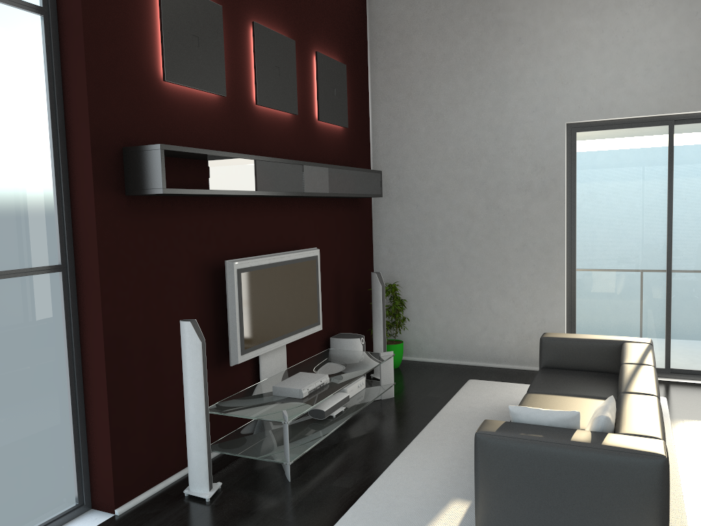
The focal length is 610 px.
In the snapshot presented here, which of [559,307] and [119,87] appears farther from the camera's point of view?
[559,307]

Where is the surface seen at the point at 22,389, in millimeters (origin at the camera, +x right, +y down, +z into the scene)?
(-1856, 716, 3439)

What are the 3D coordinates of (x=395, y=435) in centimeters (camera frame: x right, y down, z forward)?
(37, 141, 495)

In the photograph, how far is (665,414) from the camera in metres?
5.23

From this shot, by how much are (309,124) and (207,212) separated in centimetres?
185

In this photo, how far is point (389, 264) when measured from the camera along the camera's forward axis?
743 cm

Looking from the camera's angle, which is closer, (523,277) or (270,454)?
(270,454)

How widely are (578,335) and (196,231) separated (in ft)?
11.2

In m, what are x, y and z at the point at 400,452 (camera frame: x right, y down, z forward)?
(0.38, 1.44, 4.62)

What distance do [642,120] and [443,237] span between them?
7.87ft

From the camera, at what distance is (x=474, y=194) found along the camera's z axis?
22.7 ft

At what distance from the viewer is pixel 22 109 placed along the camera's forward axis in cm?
342

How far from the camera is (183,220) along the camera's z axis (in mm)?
4337

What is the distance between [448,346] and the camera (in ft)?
23.6

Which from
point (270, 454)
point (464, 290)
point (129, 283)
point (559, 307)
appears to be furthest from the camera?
point (464, 290)

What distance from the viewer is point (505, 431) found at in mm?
3189

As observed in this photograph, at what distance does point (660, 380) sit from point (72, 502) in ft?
18.1

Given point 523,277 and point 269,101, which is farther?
point 523,277

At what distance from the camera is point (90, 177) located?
361cm

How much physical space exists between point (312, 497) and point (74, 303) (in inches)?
76.3

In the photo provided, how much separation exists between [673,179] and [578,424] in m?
3.98

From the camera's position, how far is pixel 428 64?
7000 millimetres

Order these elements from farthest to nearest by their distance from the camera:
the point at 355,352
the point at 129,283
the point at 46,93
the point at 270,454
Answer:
the point at 355,352 > the point at 270,454 > the point at 129,283 > the point at 46,93
